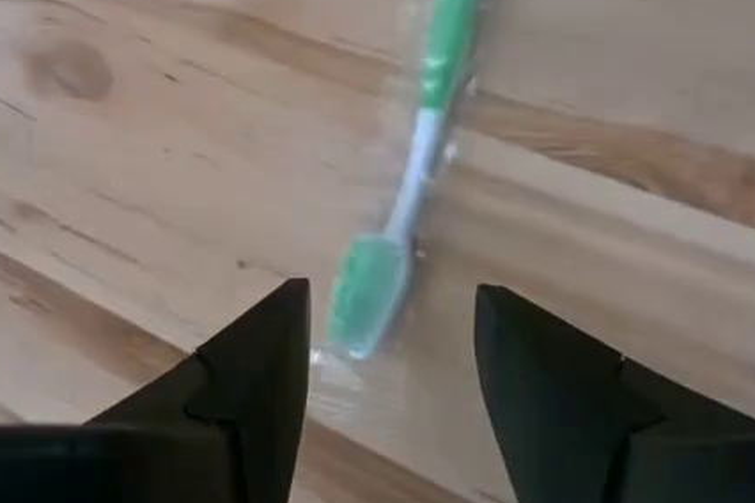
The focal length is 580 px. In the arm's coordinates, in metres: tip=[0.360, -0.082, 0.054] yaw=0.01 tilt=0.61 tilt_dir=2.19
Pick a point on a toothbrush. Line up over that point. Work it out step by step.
Toothbrush: pixel (371, 289)
Spot straight below the gripper: (455, 307)
Gap right in the picture ≈ -0.020 m
Gap up in the picture ≈ 0.005 m
Picture right, in the arm's axes = (cos(yaw), sin(yaw)) = (cos(0.01), sin(0.01)) = (1.000, 0.010)
Picture up, in the arm's axes = (-sin(yaw), cos(yaw)) = (-0.010, 1.000)
Move = gap right · picture right + gap up · picture up = -0.020 · (1.000, 0.010) + 0.005 · (-0.010, 1.000) = (-0.020, 0.005) m
Target = tip + move = (0.360, -0.082) + (-0.020, 0.005) = (0.340, -0.077) m
Distance to move = √((-0.020)² + 0.005²) = 0.021 m
Already lined up (within 0.02 m)? 0.021 ≥ 0.02, so no
